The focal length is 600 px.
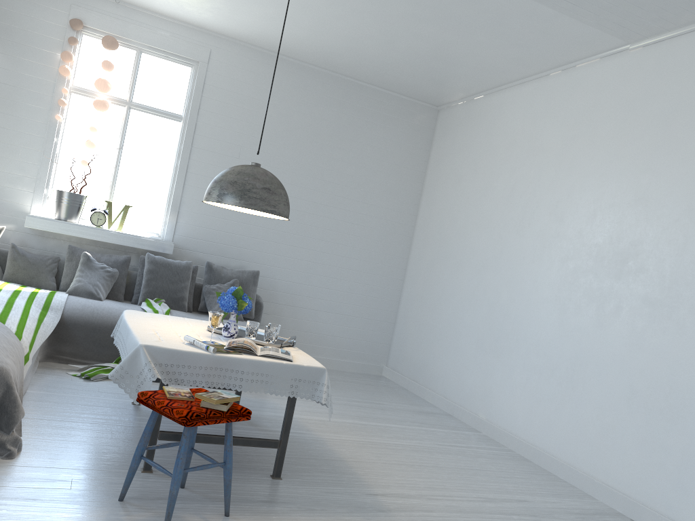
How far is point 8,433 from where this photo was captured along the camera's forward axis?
128 inches

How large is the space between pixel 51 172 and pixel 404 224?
4.27 meters

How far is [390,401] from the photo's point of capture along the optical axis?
657 centimetres

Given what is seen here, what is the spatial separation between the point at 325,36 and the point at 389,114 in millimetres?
1740

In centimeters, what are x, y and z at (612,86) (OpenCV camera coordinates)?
(231, -161, 524)

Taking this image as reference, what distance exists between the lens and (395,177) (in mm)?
7941

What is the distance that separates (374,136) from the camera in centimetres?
778

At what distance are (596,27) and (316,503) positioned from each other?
4.25 m

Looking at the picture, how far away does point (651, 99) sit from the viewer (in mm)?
4821

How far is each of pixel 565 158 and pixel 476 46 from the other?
4.53ft

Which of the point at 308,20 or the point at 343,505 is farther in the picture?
the point at 308,20

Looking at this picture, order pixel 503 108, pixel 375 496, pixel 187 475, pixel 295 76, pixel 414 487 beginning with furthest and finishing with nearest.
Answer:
pixel 295 76 → pixel 503 108 → pixel 414 487 → pixel 375 496 → pixel 187 475

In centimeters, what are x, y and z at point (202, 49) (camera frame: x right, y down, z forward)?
(-166, -254, 689)

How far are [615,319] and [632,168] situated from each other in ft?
4.03

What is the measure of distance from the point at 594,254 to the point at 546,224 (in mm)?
724

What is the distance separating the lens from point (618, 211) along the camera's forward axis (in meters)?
4.92

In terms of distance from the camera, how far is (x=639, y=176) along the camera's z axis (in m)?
4.79

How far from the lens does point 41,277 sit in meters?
6.01

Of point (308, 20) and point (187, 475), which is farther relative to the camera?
point (308, 20)

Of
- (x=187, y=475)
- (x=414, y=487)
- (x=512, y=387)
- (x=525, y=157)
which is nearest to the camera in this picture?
(x=187, y=475)

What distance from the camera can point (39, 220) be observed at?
617 cm

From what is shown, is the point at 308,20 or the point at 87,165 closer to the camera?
the point at 308,20

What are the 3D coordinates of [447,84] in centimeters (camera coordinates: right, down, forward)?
(118, -220, 707)
